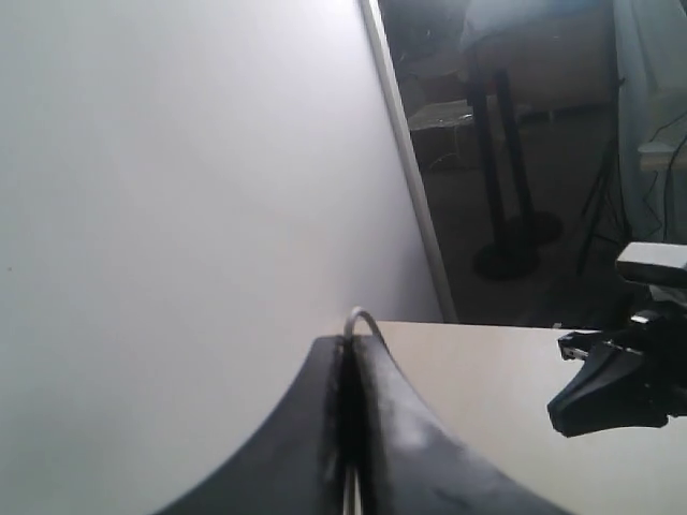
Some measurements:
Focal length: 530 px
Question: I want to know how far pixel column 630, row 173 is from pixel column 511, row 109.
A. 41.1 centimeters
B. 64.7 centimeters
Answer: B

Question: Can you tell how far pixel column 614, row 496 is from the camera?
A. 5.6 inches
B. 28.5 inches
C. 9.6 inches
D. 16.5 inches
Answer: B

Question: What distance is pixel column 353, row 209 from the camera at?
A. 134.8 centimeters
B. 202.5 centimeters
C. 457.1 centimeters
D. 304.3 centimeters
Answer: A

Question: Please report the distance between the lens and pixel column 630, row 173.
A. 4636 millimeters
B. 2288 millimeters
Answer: B

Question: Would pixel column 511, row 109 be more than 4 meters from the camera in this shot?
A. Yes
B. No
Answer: B

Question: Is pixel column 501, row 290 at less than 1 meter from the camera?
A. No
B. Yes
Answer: A

